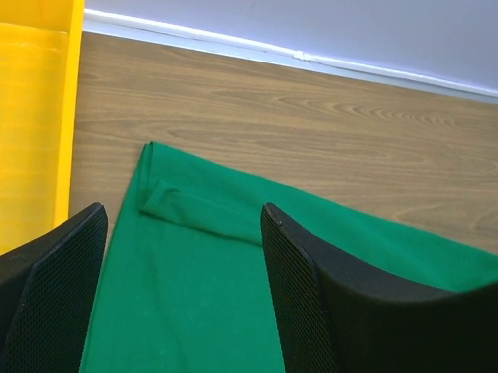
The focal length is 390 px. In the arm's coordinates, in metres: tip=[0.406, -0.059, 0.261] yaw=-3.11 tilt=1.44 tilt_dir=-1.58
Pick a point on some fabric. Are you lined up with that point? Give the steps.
Fabric: at (183, 325)
Going straight down, the gripper lands at: (112, 317)
Offset right in the image ≈ 0.066 m
Offset up in the image ≈ -0.005 m
Image right, in the arm's axes = (cos(yaw), sin(yaw)) = (cos(-3.11), sin(-3.11)) = (-1.000, -0.032)
Image up, in the arm's axes = (-sin(yaw), cos(yaw)) = (0.032, -1.000)
Move = offset right * image right + offset up * image up = 0.066 * (-1.000, -0.032) + (-0.005) * (0.032, -1.000) = (-0.066, 0.003) m
New position = tip + move = (0.406, -0.059) + (-0.066, 0.003) = (0.340, -0.056) m
Distance to move = sqrt((-0.066)^2 + 0.003^2) = 0.066 m
Lined up (within 0.02 m)? 0.066 >= 0.02, so no
